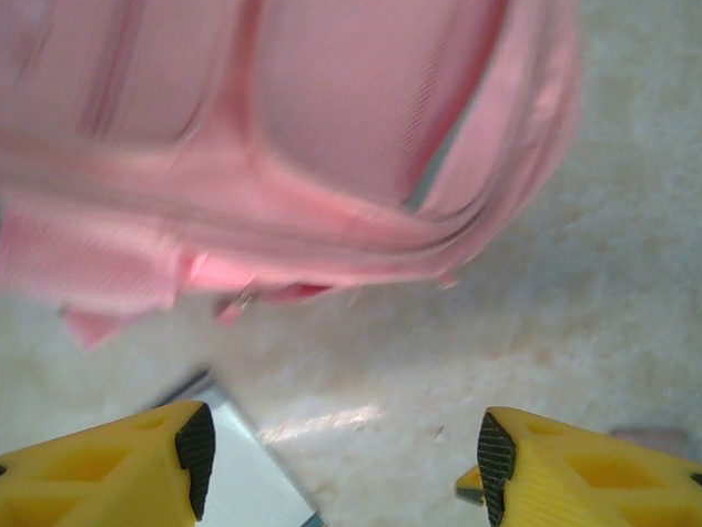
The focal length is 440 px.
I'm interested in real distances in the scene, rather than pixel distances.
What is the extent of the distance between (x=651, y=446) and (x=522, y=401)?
225 millimetres

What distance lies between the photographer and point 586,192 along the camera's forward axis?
1.455ft

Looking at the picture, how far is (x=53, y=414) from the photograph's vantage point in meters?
0.25

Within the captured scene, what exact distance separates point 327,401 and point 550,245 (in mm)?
261

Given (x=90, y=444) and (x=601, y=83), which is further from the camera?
(x=601, y=83)

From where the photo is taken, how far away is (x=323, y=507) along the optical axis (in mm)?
328

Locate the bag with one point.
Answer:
[328, 119]

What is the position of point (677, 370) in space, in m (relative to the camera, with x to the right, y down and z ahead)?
(0.393, 0.128, 0.525)

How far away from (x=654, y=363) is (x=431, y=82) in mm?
468

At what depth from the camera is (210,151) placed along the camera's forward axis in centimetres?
17.8

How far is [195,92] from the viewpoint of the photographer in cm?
18.8

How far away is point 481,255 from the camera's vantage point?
15.23 inches

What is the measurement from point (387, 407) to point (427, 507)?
10.3cm

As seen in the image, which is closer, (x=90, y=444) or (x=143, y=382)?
(x=90, y=444)

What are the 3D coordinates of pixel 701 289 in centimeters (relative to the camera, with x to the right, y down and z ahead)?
(43.4, 3.2, 54.2)

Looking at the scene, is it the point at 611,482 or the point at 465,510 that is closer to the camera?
the point at 611,482

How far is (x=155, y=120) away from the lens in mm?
187

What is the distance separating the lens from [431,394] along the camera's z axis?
36.9cm
